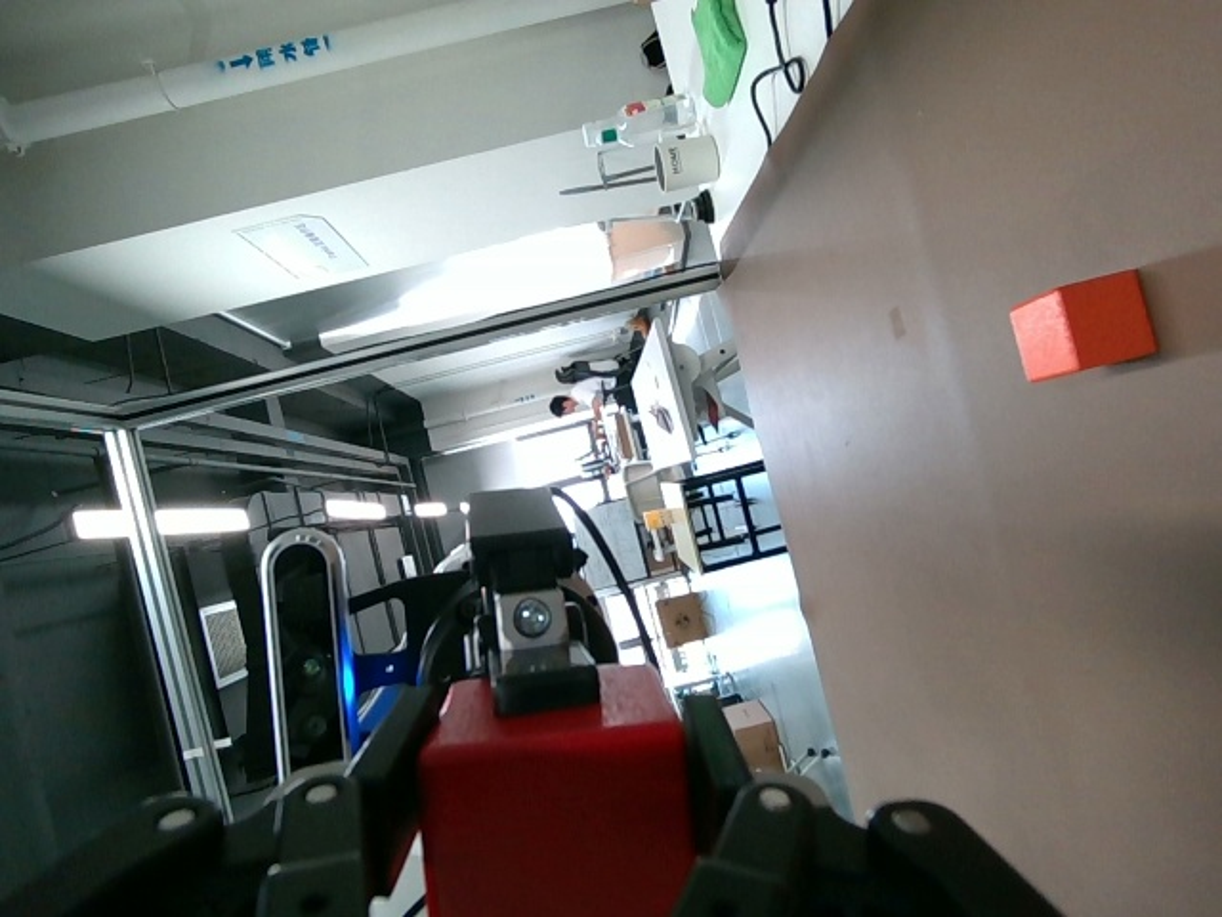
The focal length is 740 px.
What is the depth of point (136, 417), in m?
1.385
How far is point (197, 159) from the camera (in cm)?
266.1
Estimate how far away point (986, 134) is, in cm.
52.5
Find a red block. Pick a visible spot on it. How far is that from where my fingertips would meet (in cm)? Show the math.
Where the fingertips would meet: at (567, 730), depth: about 16.4 cm
Red block: at (1093, 323), depth: about 41.8 cm
Forward = object depth - fingertip depth = 41.8 - 16.4 = 25.4 cm
Right of the fingertips: about 28.3 cm
Down from the fingertips: about -13.8 cm
Straight-line distance = sqrt(forward^2 + right^2 + down^2) = sqrt(25.4^2 + 28.3^2 + (-13.8)^2) = 40.5 cm
